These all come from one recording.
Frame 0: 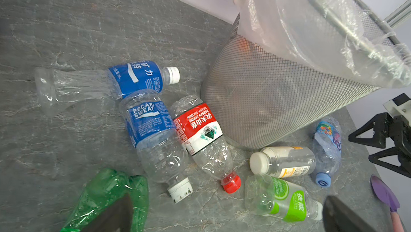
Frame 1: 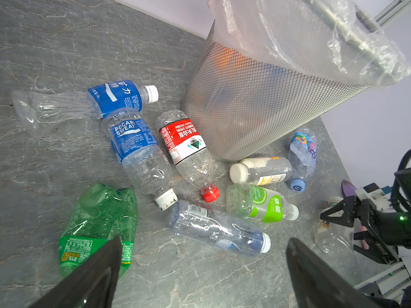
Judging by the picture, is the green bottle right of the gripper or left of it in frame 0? Right
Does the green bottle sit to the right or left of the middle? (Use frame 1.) Left
